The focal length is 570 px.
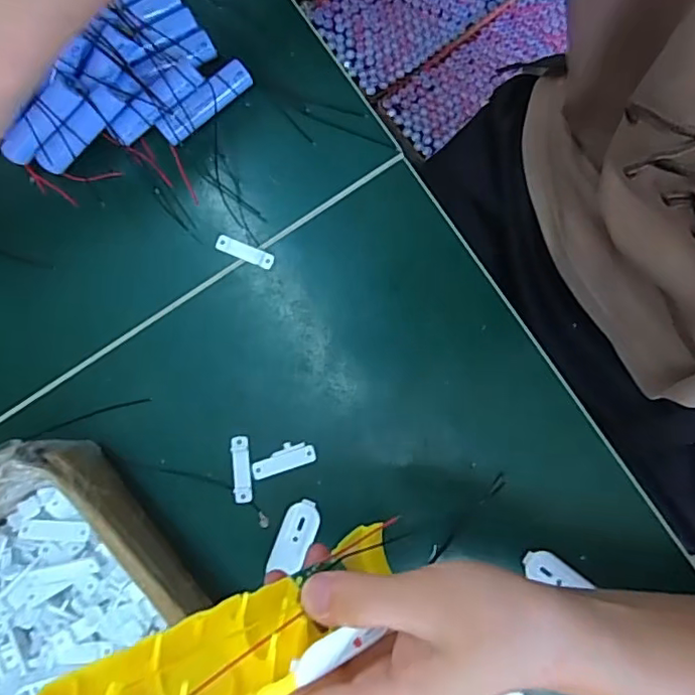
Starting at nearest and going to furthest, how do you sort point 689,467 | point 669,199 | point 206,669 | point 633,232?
point 206,669, point 669,199, point 633,232, point 689,467

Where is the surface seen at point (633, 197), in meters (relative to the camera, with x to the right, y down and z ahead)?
(0.169, -0.090, 0.330)

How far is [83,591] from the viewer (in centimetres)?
31.4

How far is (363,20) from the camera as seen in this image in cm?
101.3

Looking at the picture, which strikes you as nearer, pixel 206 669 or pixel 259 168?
pixel 206 669

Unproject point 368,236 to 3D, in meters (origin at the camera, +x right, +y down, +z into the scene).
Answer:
(0.013, -0.072, 0.353)

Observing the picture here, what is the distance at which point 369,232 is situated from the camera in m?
0.354

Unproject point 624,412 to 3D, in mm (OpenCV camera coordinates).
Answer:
(207, 45, 437)

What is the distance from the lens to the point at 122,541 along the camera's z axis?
288mm

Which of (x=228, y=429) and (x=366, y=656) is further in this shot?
(x=228, y=429)

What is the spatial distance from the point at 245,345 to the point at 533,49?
94.5 cm

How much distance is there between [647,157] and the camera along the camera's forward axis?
0.290 m

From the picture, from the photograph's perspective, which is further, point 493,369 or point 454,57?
point 454,57

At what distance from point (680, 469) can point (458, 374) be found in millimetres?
224

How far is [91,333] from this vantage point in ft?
1.159

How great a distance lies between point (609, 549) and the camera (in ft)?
1.285

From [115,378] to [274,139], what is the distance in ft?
0.582

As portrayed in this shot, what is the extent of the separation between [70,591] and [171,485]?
71 mm

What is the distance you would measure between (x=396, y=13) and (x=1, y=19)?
961 millimetres

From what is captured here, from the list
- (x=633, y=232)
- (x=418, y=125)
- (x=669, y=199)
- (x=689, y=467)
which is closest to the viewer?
(x=669, y=199)

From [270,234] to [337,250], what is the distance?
0.142 ft

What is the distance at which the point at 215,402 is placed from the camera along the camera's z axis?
0.353 m

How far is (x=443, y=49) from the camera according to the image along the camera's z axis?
3.338 ft
